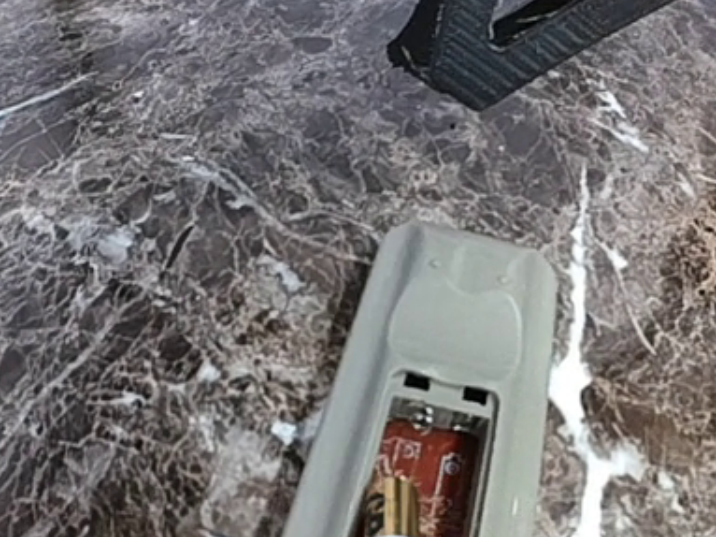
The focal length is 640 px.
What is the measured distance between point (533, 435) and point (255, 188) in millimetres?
116

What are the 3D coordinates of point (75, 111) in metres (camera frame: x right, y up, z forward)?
(-0.104, 0.059, 0.217)

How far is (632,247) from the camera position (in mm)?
206

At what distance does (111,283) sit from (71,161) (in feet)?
0.187

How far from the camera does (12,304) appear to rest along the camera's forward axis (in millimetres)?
159

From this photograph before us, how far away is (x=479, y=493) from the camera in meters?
0.120

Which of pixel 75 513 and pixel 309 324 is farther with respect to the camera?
pixel 309 324

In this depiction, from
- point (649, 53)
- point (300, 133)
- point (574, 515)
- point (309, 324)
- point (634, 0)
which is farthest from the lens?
point (649, 53)

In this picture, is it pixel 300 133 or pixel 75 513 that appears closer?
pixel 75 513

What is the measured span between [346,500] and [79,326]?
0.086m

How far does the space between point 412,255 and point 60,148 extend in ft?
0.423

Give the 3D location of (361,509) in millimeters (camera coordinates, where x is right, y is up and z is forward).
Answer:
(1, -46, 118)

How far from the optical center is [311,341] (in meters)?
0.165

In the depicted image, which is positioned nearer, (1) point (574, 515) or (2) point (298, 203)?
(1) point (574, 515)

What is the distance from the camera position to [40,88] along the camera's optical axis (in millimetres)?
225

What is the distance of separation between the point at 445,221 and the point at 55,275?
119 millimetres

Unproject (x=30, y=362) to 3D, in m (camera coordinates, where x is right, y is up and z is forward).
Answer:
(-0.084, -0.023, 0.149)

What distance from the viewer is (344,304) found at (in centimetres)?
17.4

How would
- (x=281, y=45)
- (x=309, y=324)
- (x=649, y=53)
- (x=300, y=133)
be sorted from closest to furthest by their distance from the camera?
(x=309, y=324) < (x=300, y=133) < (x=281, y=45) < (x=649, y=53)

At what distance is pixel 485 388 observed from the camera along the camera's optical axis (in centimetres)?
13.6

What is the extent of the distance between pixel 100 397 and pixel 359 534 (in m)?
0.072

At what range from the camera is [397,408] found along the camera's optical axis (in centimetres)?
13.4

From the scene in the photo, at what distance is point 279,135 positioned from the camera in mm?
219
